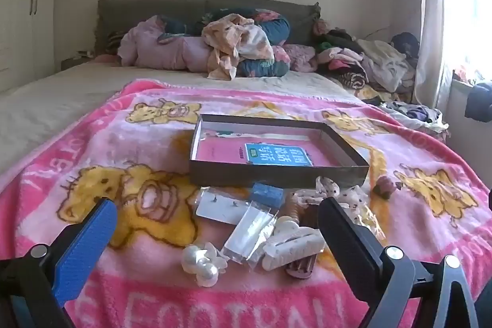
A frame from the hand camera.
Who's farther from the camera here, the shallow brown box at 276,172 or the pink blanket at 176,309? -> Farther: the shallow brown box
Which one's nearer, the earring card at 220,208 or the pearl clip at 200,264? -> The pearl clip is closest.
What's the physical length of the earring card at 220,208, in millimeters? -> It measures roughly 62 mm.
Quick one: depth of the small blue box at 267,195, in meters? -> Roughly 0.306 m from the viewpoint.
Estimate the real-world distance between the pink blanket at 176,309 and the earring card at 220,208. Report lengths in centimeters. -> They're about 14.1 cm apart.
